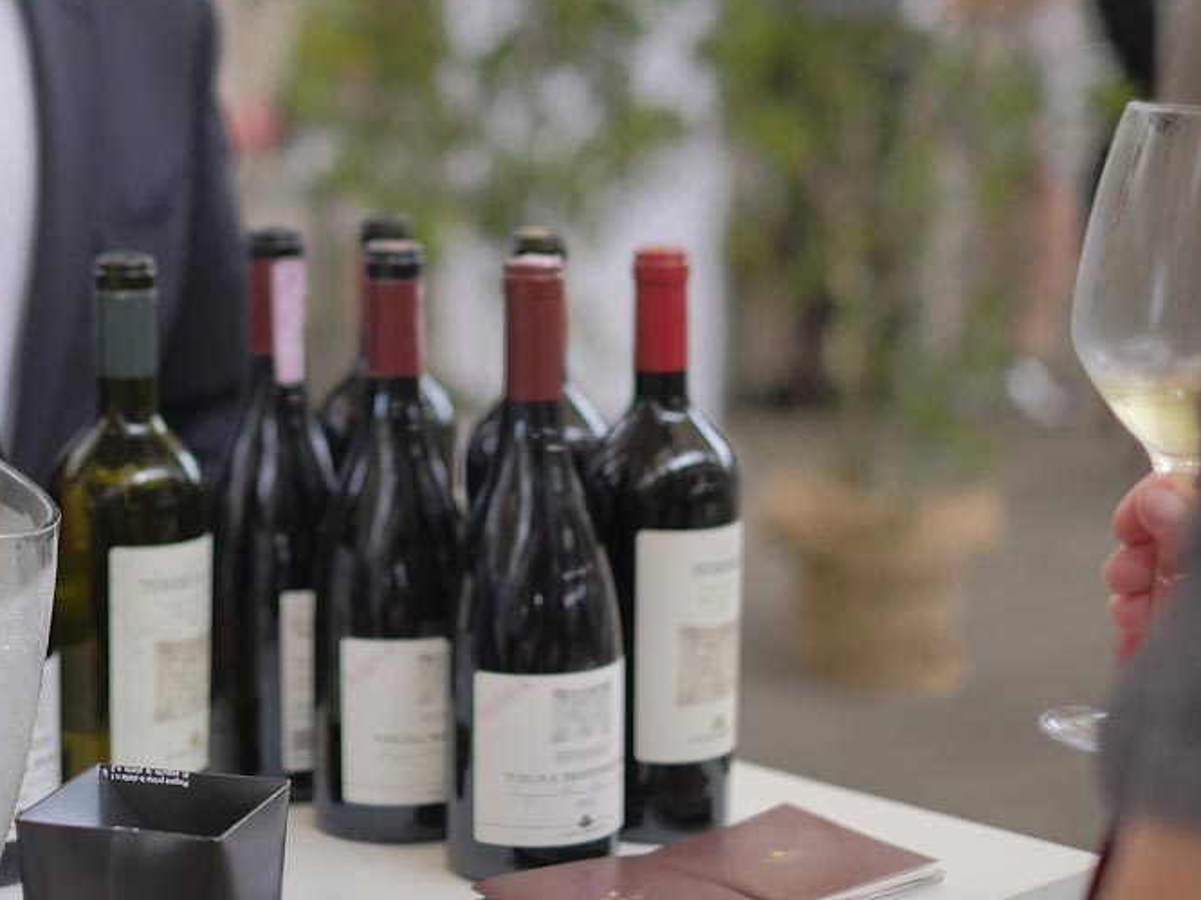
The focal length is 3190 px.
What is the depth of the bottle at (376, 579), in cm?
161.5
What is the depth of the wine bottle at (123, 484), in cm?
156.6
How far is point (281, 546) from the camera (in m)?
1.640
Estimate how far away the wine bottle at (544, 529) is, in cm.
155.8
